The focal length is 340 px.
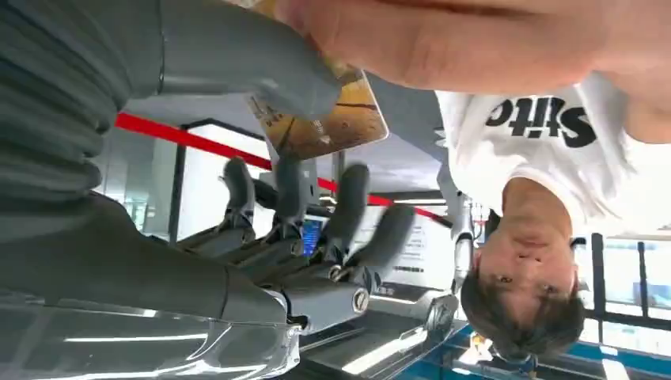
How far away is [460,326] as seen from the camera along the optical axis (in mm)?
5555

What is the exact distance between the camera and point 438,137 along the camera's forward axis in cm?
368.9
